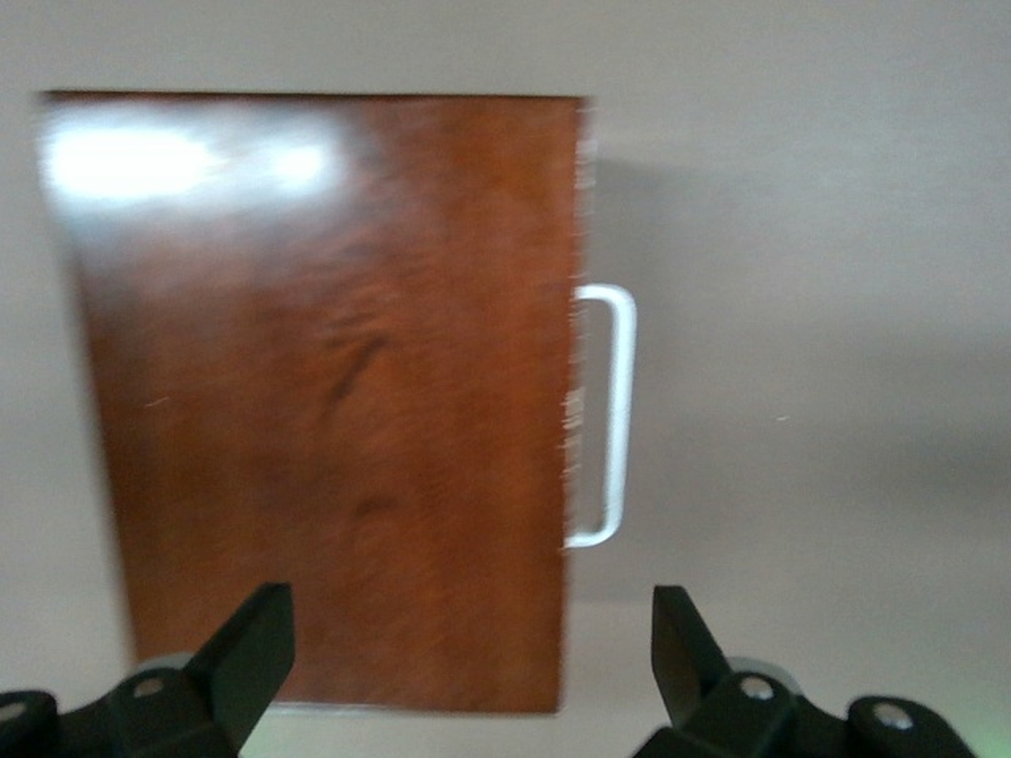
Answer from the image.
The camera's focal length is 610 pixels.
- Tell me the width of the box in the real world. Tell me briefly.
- 25.2 cm wide.
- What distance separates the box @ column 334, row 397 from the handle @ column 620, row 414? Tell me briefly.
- Roughly 29.1 cm in a straight line.
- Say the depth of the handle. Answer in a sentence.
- The camera is 53.8 cm from the handle.
